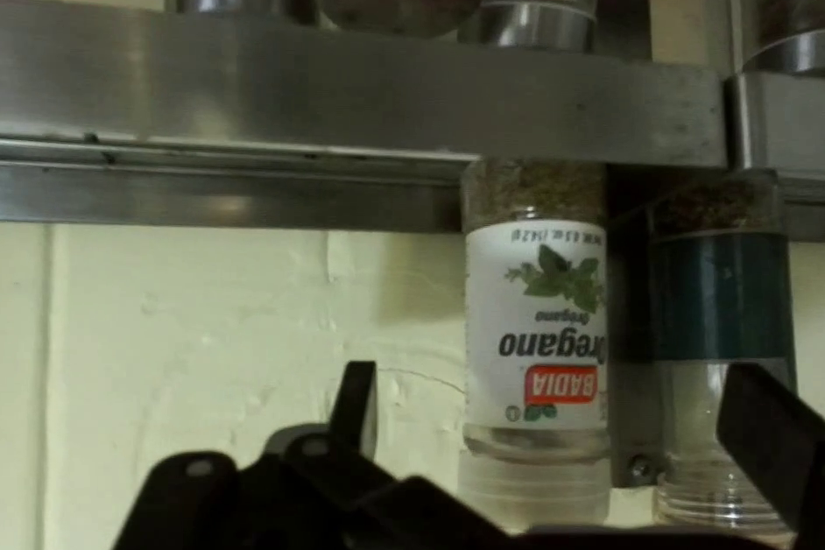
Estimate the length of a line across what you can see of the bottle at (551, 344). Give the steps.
True size ~ 3.9 cm
Edges: (467, 343), (605, 345)
Size in the image = sqrt((605 - 467)**2 + (345 - 343)**2) = 138 px
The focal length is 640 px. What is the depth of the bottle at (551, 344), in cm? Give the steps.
Depth = focal length * true size / size in the image = 640 * 3.9 / 138 = 18.1 cm
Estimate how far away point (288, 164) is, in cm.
20.0
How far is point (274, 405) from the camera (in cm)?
21.0
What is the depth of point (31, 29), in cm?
12.0
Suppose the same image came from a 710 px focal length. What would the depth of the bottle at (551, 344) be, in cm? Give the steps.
Depth = focal length * true size / size in the image = 710 * 3.9 / 138 = 20.1 cm
